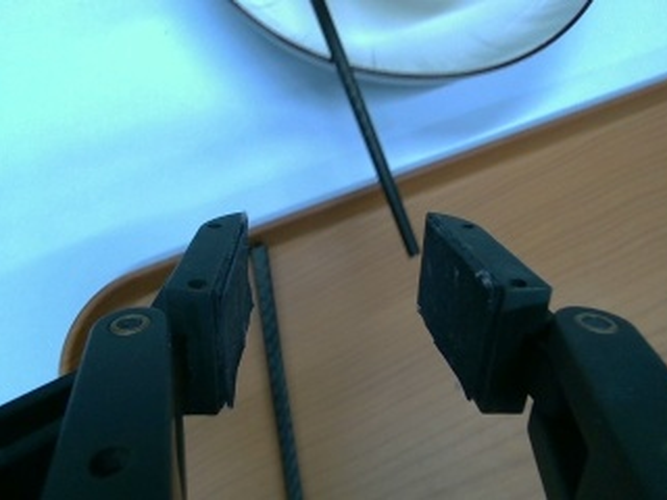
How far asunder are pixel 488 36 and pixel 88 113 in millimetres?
163

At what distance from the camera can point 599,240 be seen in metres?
0.189

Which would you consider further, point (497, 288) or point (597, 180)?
point (597, 180)

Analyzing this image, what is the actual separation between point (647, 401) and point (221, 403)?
0.216 feet

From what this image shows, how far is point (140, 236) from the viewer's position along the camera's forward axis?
166 millimetres

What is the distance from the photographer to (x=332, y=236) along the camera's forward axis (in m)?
0.169

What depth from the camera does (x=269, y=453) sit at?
5.99 inches

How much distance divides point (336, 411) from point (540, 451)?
0.306 ft

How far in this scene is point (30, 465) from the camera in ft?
0.200

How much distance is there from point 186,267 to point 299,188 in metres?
0.101

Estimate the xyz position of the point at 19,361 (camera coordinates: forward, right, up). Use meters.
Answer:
(0.150, -0.109, -0.039)

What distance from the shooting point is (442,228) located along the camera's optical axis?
100 millimetres

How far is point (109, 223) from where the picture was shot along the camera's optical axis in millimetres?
165

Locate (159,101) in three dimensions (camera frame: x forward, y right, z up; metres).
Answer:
(0.176, -0.069, 0.059)

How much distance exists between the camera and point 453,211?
0.180m

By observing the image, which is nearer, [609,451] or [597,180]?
[609,451]

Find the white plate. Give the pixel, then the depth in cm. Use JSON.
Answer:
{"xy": [428, 57], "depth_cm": 18.4}

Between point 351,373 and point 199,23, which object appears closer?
point 351,373
